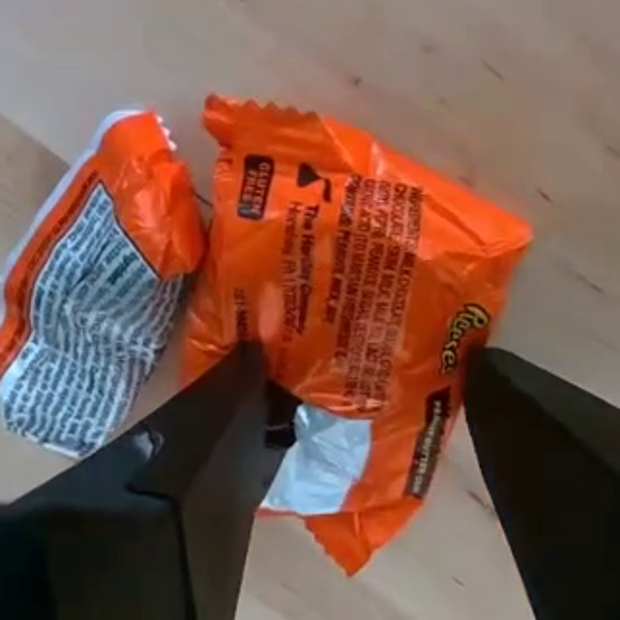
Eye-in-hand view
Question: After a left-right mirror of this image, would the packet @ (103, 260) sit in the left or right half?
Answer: Right

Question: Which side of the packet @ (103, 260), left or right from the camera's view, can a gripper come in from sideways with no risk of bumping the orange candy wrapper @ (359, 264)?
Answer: Left

